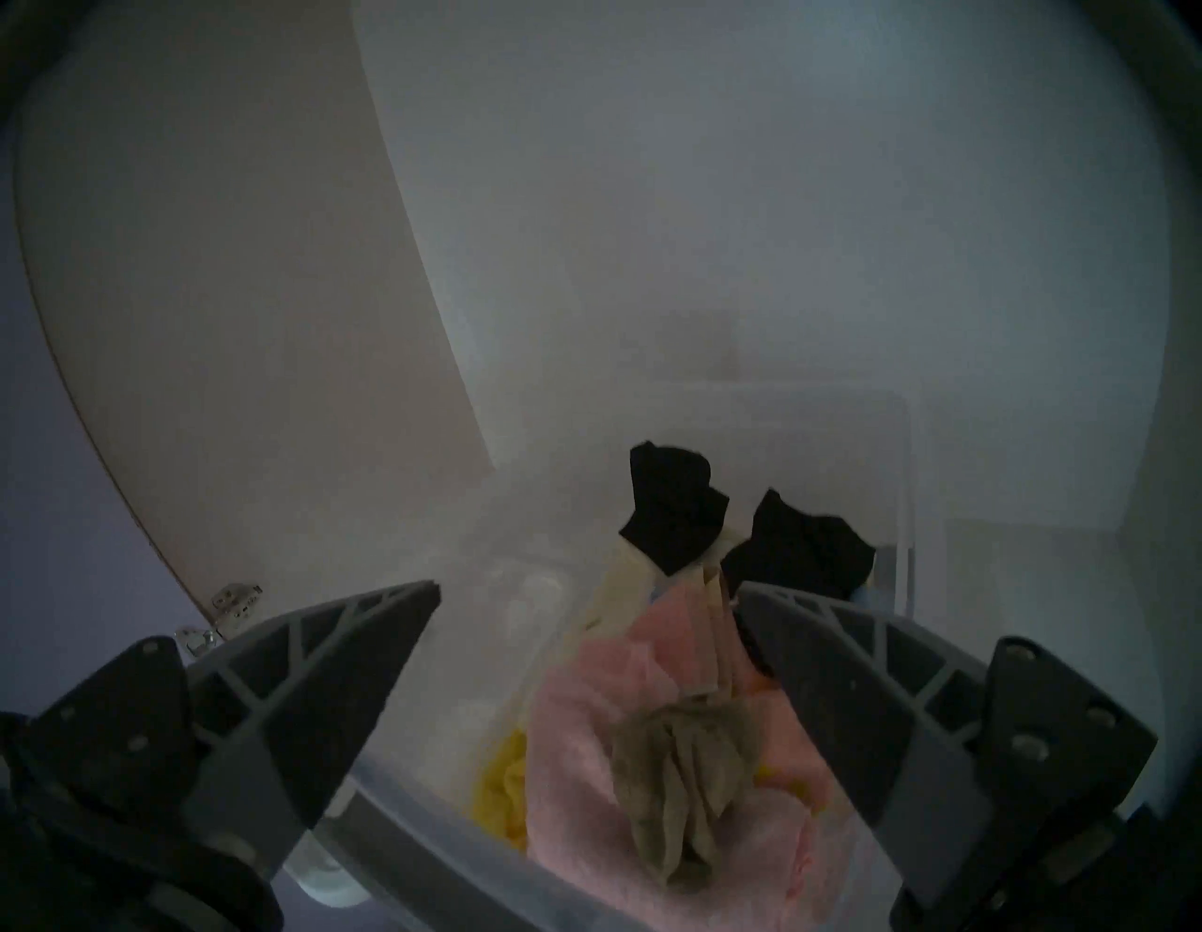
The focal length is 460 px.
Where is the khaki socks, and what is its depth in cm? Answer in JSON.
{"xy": [683, 780], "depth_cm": 22.6}
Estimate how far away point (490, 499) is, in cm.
77.4
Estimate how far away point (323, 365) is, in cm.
58.6
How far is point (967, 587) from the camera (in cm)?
41.6
